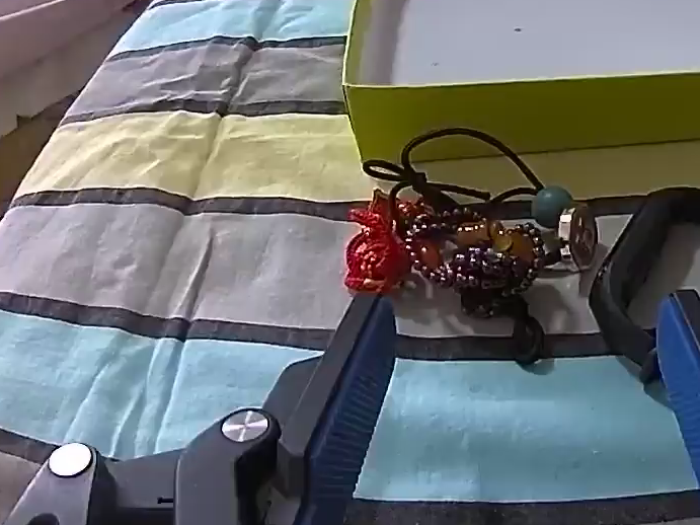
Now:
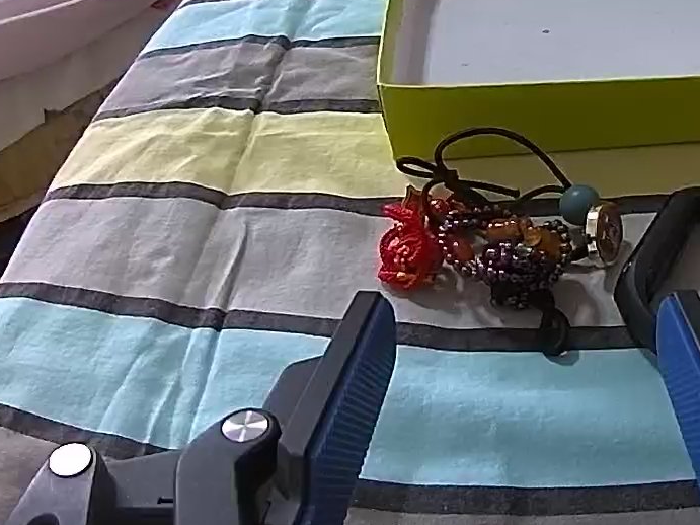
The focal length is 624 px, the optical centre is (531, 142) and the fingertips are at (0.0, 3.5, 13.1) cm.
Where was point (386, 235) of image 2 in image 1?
[353, 241]
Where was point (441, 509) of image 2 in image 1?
out of view
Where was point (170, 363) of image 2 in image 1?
[135, 374]
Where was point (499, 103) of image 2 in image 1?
[469, 103]
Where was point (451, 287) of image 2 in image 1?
[420, 294]
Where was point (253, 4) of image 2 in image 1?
[222, 5]
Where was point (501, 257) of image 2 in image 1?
[471, 263]
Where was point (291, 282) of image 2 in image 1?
[257, 289]
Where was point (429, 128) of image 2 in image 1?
[397, 129]
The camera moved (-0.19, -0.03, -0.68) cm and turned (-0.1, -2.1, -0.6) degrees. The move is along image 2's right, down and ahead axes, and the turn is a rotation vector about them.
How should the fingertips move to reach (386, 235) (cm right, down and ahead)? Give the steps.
In image 1: (353, 241)
Lens distortion: small
With the camera's turn undone = (353, 241) rotated by (0.1, 2.1, 0.6) degrees = (377, 237)
Parallax in x = 377 - 386 = -9 px, too small to triangulate
Estimated depth ≈ 19.8 cm
Right of the camera = (x - centre x) * depth / focal length = (386 - 531) * 19.8 / 624 = -4.6 cm
Down from the camera = (y - centre y) * depth / focal length = (235 - 142) * 19.8 / 624 = 3.0 cm
From the fingertips = (right, down, depth) - fingertips = (-4.6, 3.0, 19.8) - (0.0, 3.5, 13.1) = (-4.6, -0.5, 6.7) cm
Would the fingertips close on that exact spot? no
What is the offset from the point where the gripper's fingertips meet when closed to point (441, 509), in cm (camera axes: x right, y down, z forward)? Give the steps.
In image 1: out of view, so can't triangulate
Estimated depth ≈ 13.6 cm
Right of the camera ≈ -2.3 cm
Down from the camera ≈ 9.2 cm
From the fingertips = (right, down, depth) - fingertips = (-2.3, 9.2, 13.6) - (0.0, 3.5, 13.1) = (-2.3, 5.7, 0.5) cm
Would the fingertips close on that exact spot? no
